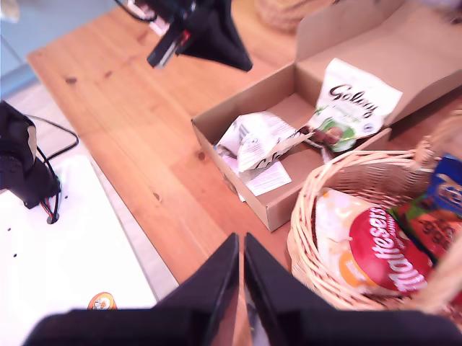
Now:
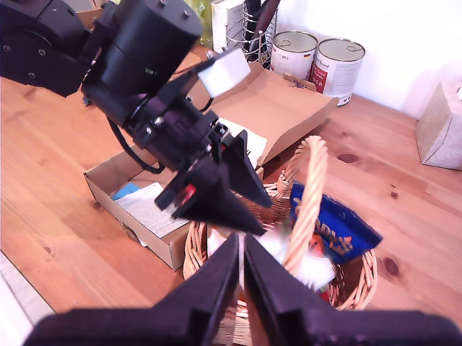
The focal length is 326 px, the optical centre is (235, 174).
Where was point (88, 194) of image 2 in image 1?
[194, 143]
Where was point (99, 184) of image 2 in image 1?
[204, 131]
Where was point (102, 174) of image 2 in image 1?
[207, 121]
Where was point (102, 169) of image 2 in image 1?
[207, 116]
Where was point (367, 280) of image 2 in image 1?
out of view
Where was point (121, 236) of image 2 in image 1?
[224, 190]
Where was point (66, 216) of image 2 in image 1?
[173, 164]
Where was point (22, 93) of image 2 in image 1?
[135, 36]
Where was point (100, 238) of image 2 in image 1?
[204, 190]
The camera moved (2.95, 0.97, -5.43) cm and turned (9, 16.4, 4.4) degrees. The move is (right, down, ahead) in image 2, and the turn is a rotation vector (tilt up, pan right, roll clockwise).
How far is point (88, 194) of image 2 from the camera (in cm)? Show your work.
Match in image 1: (194, 143)
Lens distortion: small
Without the rotation = (194, 143) rotated by (-9, -16.4, -4.4) degrees = (92, 202)
Shift in y = 202 - 194 = 8 px, too small to triangulate
Depth by eye ≈ 56.8 cm
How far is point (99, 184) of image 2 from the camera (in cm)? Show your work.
Match in image 1: (204, 131)
Lens distortion: small
Without the rotation = (204, 131) rotated by (-9, -16.4, -4.4) degrees = (103, 188)
Shift in x = 103 - 99 = 4 px, too small to triangulate
Depth by eye ≈ 54.1 cm
